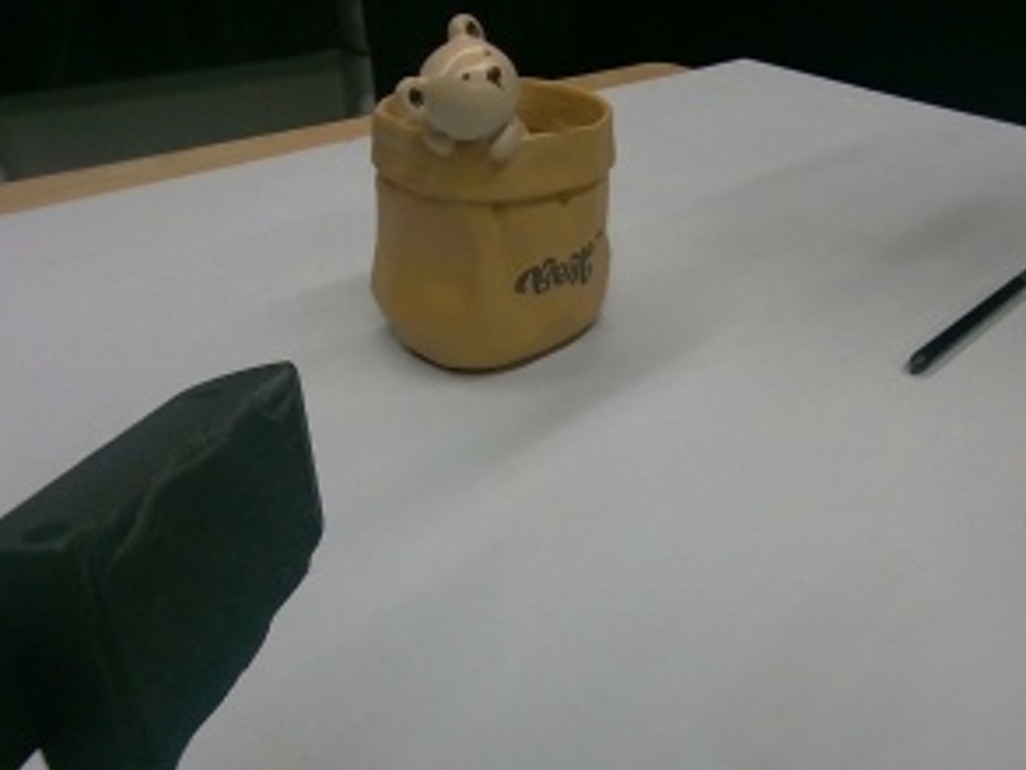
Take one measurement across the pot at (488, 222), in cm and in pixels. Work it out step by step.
Actual size ≈ 7.4 cm
Opposite edges: (376, 192), (607, 192)
Apparent size = 607 - 376 = 231 px
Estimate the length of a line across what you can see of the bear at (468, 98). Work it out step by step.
Actual size ≈ 3.1 cm
Opposite edges: (424, 135), (511, 64)
Apparent size = sqrt((511 - 424)^2 + (135 - 64)^2) = 112 px
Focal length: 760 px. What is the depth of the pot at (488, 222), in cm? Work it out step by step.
Depth = focal length * actual size / apparent size = 760 * 7.4 / 231 = 24.3 cm
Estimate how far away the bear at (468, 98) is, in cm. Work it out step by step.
Depth = focal length * actual size / apparent size = 760 * 3.1 / 112 = 21.0 cm
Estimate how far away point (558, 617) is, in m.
0.180
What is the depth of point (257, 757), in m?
0.148
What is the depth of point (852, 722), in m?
0.163
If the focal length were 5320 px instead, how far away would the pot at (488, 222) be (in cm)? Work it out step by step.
Depth = focal length * actual size / apparent size = 5320 * 7.4 / 231 = 170.4 cm
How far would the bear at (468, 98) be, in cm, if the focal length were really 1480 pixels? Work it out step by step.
Depth = focal length * actual size / apparent size = 1480 * 3.1 / 112 = 41.0 cm
